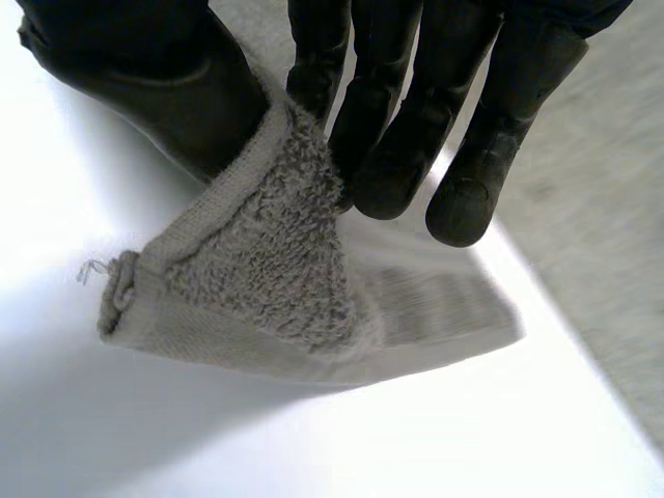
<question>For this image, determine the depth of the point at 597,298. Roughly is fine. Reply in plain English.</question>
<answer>The image puts the point at 597,298 at a depth of 523 millimetres.</answer>
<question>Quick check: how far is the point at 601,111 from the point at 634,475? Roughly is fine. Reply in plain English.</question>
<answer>A straight line from the point at 601,111 to the point at 634,475 would be 420 millimetres long.</answer>
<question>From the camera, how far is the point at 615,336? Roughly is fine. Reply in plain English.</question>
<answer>In camera coordinates, the point at 615,336 has a depth of 514 millimetres.</answer>
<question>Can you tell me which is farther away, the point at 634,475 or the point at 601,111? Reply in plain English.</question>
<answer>Out of the point at 634,475 and the point at 601,111, the one further from the camera is the point at 601,111.</answer>
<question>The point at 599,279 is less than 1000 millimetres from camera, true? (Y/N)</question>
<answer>Y</answer>
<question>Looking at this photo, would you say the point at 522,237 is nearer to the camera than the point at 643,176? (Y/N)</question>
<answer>N</answer>
